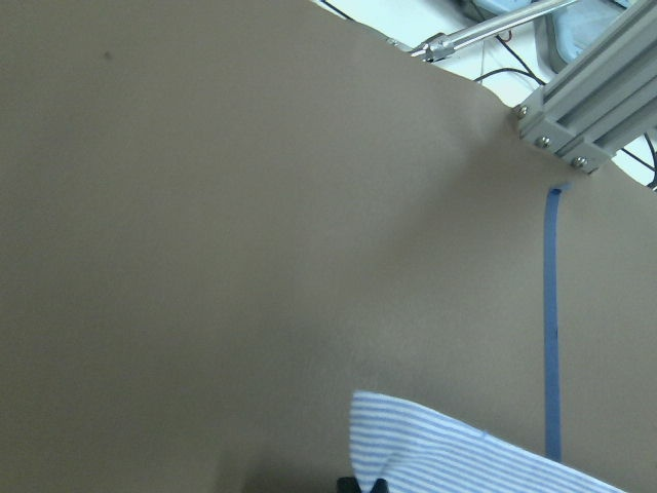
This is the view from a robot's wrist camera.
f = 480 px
point (25, 69) camera depth (inches): 9
point (501, 19) distance to camera (inches): 21
nearer to lens (point (499, 83) / point (300, 186)): point (300, 186)
depth diff point (549, 371) - point (223, 444) (inches): 3
camera range to point (324, 224) (inches): 10
